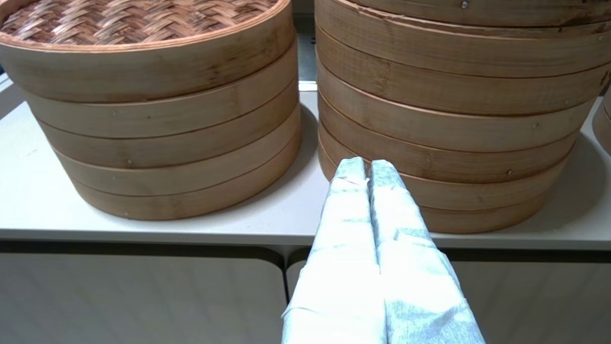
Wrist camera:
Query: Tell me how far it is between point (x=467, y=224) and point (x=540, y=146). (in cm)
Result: Approximately 9.8 cm.
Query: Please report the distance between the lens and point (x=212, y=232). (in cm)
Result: I'd say 38.4 cm.
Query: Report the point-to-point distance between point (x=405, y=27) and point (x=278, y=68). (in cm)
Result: approx 13.6 cm
